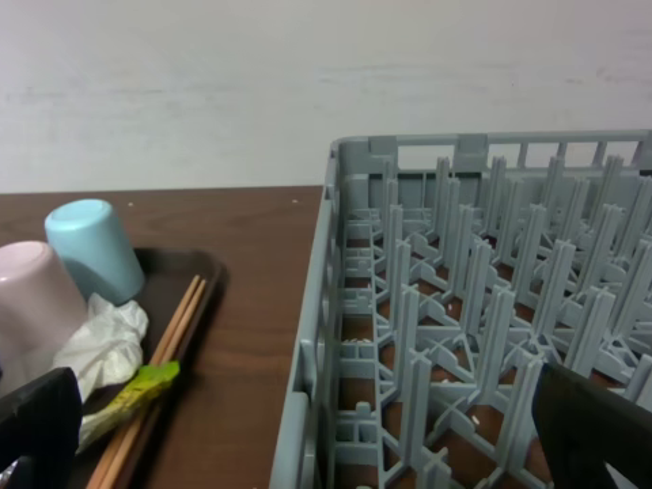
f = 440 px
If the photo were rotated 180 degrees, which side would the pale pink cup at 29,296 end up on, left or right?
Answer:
right
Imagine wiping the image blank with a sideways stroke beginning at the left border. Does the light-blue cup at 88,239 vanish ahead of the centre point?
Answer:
yes
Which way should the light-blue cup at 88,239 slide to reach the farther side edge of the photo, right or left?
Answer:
right
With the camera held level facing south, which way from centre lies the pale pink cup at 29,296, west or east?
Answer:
east
